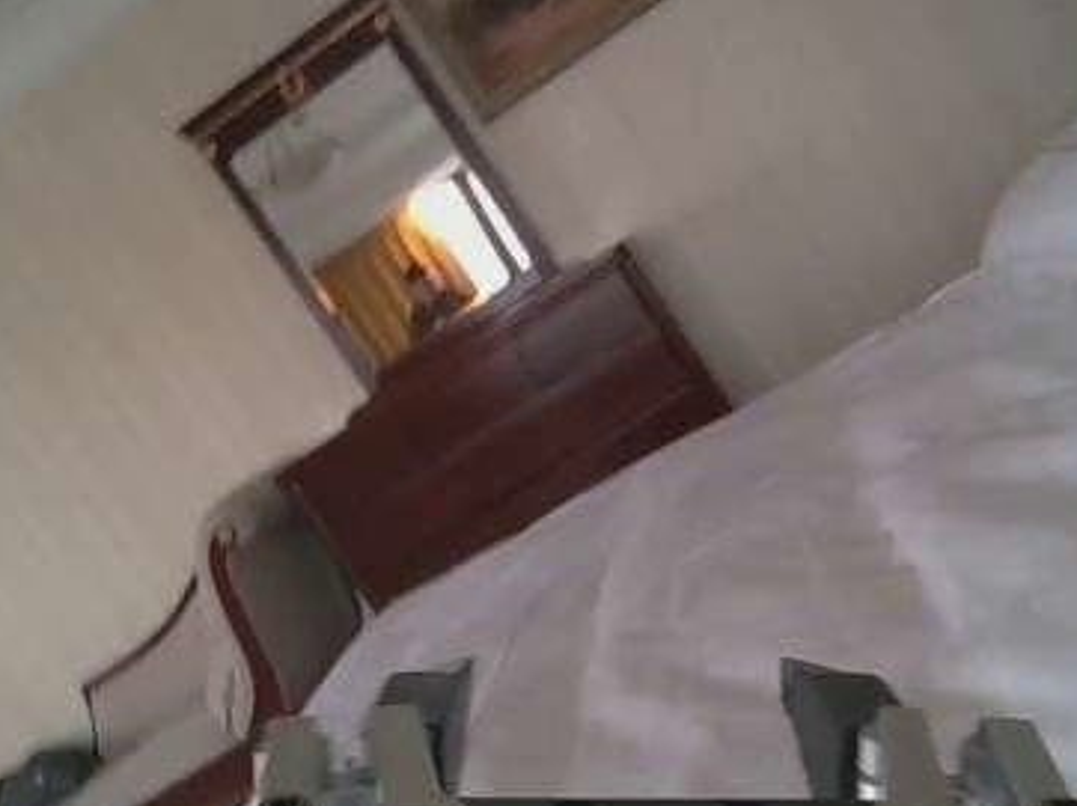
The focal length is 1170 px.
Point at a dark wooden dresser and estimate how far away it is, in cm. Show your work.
Location: (566, 379)
Edges: (316, 522), (670, 321)
Size in the image = sqrt((670 - 316)^2 + (522 - 321)^2) = 407 px
Actual size ≈ 112.5 cm
Distance = focal length * actual size / size in the image = 1170 * 112.5 / 407 = 323.4 cm
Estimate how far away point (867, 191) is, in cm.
340.9
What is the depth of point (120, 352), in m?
3.67
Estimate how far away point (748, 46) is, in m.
3.36
